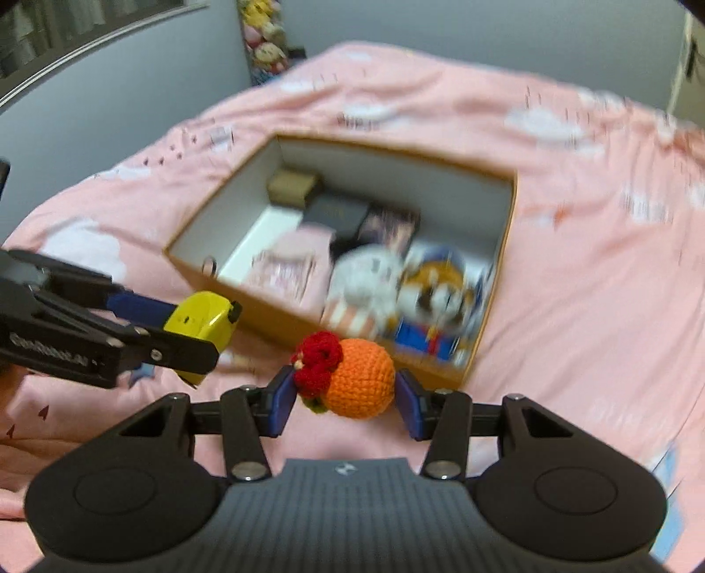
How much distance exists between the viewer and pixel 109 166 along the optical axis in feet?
3.919

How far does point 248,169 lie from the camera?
37.4 centimetres

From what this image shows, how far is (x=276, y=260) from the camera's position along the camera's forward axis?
1.115ft

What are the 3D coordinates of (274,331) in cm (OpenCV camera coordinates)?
(-7.2, 3.4, 31.8)

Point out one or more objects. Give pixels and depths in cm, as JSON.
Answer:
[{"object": "pink bedspread", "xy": [594, 265], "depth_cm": 30.2}, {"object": "brown box", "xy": [293, 185], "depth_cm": 40.7}, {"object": "white plush", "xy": [367, 276], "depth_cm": 30.2}, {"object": "red flower", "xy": [319, 361], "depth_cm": 13.5}, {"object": "tape measure", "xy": [198, 324], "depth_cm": 17.5}, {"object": "pink pouch", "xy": [286, 269], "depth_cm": 33.3}]

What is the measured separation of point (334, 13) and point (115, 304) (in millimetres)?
2184

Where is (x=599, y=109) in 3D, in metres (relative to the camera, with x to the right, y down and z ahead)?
(0.746, -0.557, 0.646)

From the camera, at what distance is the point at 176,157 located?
0.550 metres

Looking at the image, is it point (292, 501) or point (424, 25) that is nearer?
point (292, 501)

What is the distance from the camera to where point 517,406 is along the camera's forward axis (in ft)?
0.264

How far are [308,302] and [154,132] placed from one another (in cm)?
168.2

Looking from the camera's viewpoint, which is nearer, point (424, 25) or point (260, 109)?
point (260, 109)

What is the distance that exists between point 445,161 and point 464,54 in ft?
5.663

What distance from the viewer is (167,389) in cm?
31.1

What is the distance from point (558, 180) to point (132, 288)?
2.112 feet

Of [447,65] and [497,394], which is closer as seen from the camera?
[497,394]

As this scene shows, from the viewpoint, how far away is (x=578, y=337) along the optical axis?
0.807 ft

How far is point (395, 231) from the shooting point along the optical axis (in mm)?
385
